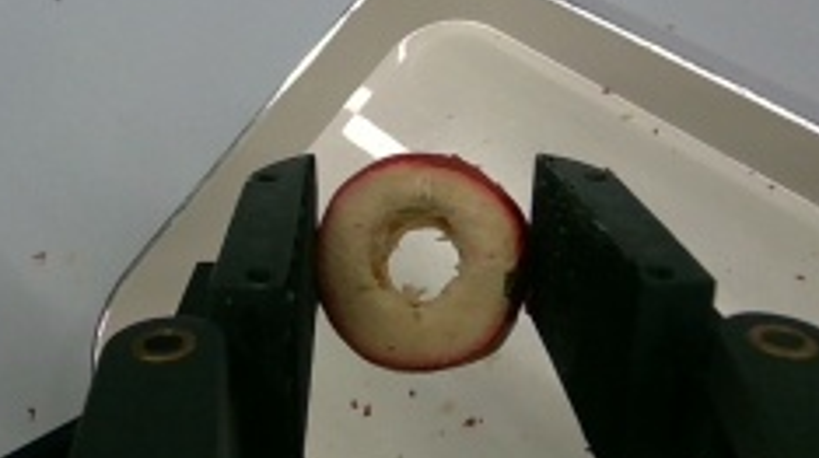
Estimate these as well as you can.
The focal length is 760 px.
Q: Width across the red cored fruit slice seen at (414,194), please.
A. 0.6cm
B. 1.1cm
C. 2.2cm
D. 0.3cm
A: C
